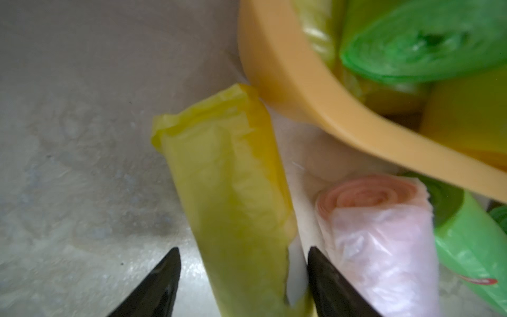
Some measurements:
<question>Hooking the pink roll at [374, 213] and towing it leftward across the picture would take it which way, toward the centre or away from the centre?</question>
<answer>toward the centre</answer>
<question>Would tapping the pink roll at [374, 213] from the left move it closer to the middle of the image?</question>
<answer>no</answer>
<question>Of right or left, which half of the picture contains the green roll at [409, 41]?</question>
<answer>right</answer>
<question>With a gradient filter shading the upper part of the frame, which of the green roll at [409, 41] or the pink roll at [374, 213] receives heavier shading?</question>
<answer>the green roll</answer>
